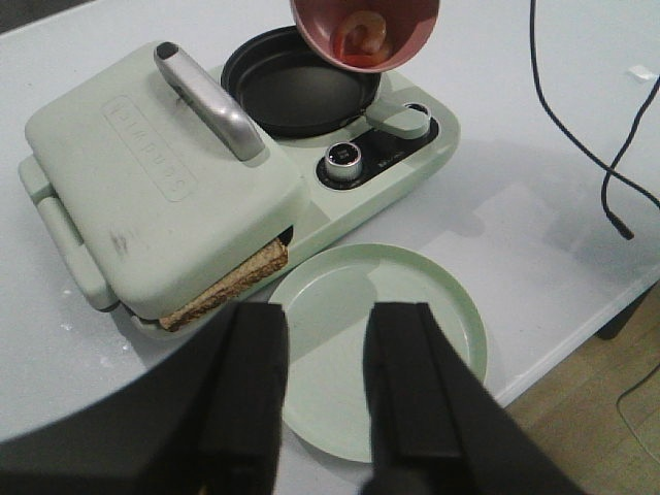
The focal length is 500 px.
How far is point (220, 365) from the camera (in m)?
0.088
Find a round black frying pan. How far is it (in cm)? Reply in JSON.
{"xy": [296, 95], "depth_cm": 53.6}
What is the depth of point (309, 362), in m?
0.416
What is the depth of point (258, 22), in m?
0.722
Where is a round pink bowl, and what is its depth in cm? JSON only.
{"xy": [408, 18], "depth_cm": 43.3}
